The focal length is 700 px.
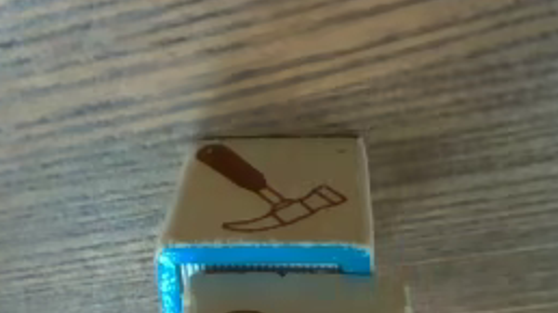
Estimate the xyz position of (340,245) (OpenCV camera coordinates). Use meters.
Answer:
(0.008, 0.012, 0.095)

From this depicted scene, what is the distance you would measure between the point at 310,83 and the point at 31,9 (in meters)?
0.045

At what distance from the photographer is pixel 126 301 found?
0.458ft

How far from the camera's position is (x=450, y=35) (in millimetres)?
108

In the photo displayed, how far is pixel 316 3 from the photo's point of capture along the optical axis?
0.107m

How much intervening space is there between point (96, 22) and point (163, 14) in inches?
0.43

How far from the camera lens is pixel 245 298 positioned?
90 mm

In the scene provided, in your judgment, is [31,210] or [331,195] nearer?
[331,195]

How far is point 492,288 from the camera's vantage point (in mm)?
131

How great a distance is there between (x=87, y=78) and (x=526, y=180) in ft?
0.248

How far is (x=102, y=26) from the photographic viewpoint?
0.111 m

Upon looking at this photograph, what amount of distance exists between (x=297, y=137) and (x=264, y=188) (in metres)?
0.016

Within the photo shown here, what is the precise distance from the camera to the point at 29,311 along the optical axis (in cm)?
14.3

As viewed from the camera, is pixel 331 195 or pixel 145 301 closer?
pixel 331 195

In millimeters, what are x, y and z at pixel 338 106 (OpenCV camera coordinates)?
(10, -8, 115)

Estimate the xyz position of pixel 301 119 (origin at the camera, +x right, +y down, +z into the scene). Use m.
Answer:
(0.004, -0.006, 0.117)

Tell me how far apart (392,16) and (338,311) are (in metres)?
0.046

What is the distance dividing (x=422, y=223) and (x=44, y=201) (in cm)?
6.9

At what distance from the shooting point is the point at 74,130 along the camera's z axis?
0.121 metres

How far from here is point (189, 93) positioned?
0.116 metres
